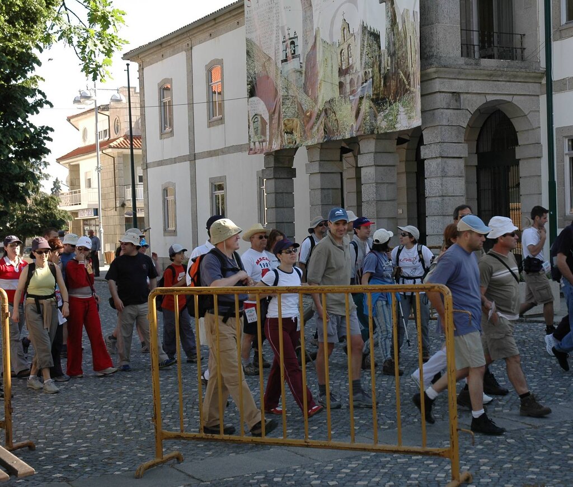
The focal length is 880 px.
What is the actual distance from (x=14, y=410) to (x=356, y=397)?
3.44 meters

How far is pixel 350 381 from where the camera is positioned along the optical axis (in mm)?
5840

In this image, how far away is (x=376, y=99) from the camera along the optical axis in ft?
63.8

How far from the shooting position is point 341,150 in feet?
86.3

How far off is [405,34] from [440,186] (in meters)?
3.31

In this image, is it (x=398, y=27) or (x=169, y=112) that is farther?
(x=169, y=112)

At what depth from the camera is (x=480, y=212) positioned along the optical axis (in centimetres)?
2245

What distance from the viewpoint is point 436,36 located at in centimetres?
1877

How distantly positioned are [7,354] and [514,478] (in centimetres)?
398

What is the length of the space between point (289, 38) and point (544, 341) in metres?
13.1

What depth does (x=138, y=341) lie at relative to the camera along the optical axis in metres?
14.0

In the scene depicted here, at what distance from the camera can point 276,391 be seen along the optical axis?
7801mm

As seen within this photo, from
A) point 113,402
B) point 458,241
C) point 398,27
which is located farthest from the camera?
point 398,27

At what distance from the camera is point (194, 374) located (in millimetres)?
10336

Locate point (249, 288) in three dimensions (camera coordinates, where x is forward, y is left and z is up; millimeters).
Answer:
(6234, 259, -321)

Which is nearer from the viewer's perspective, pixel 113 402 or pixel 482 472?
pixel 482 472

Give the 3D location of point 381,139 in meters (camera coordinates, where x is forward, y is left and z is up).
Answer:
(20.28, -2.18, 2.40)

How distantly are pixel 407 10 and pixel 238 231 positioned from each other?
1250 centimetres

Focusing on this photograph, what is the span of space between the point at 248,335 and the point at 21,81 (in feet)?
49.2

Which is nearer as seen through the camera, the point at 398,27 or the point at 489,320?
the point at 489,320

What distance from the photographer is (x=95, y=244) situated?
113ft

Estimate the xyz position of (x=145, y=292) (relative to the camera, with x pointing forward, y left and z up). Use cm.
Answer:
(1127, 180, -62)

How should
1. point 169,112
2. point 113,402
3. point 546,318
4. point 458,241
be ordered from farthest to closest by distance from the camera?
point 169,112 → point 546,318 → point 113,402 → point 458,241
